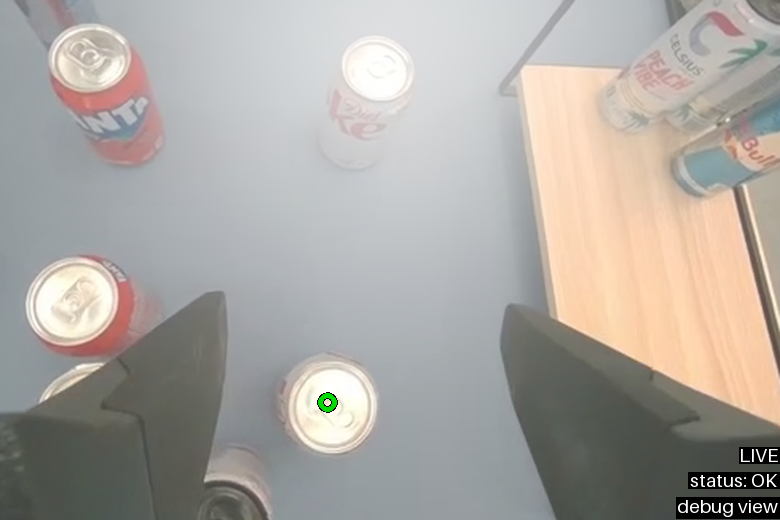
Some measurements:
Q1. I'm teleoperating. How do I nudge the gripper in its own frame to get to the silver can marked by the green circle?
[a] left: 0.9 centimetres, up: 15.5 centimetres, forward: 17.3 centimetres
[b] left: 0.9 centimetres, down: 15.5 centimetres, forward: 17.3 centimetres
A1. [b] left: 0.9 centimetres, down: 15.5 centimetres, forward: 17.3 centimetres

